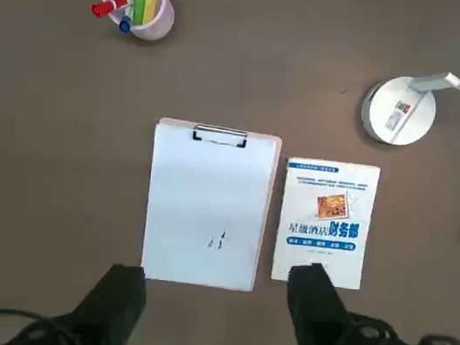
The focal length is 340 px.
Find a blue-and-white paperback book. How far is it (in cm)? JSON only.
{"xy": [326, 223], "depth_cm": 62.8}
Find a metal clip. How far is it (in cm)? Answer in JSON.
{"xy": [220, 132], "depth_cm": 59.8}
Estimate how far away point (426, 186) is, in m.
0.636
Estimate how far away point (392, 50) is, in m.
0.589
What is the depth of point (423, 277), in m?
0.670
